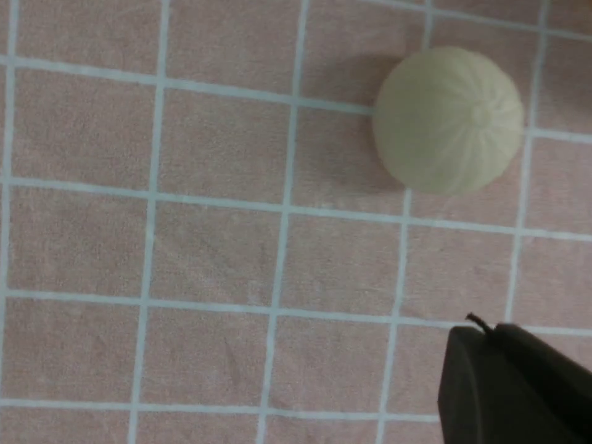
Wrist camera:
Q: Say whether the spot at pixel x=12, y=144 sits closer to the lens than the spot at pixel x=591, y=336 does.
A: yes
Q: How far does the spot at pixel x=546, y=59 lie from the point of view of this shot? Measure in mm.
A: 233 millimetres
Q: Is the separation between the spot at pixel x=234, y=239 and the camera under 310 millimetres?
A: yes
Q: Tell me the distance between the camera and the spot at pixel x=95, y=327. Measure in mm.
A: 202 millimetres
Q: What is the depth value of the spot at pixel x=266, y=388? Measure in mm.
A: 218 millimetres
